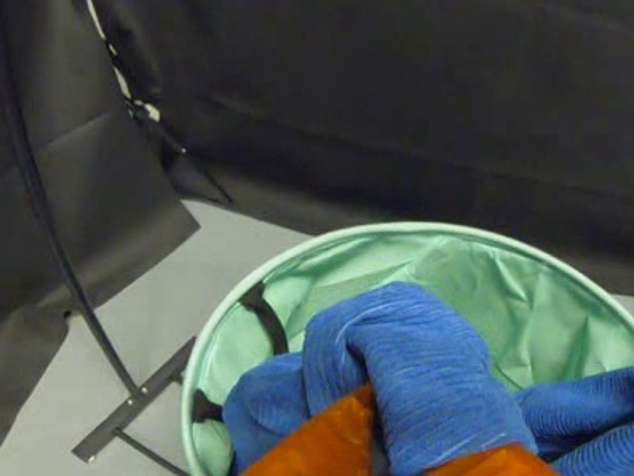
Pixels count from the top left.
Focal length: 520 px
Input: Camera-to-spot at (114, 270) range?
A) 0.255 metres
B) 0.910 metres
C) 1.719 metres
D) 0.482 metres
Output: B) 0.910 metres
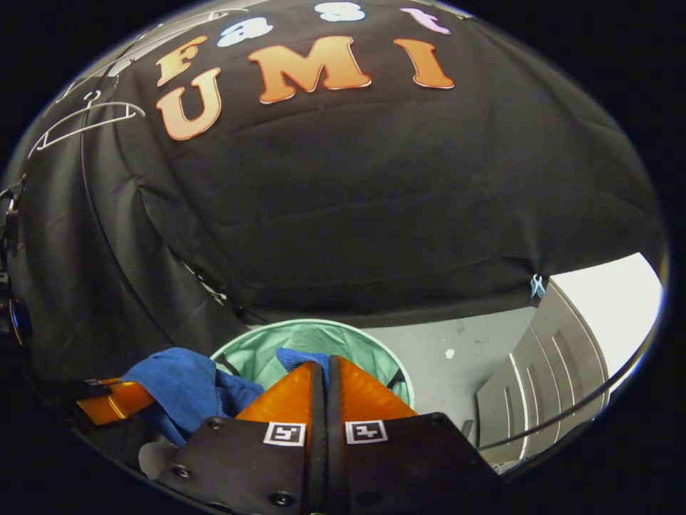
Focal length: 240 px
Input: Camera-to-spot at (193, 327) range?
A) 0.496 metres
B) 0.869 metres
Output: B) 0.869 metres
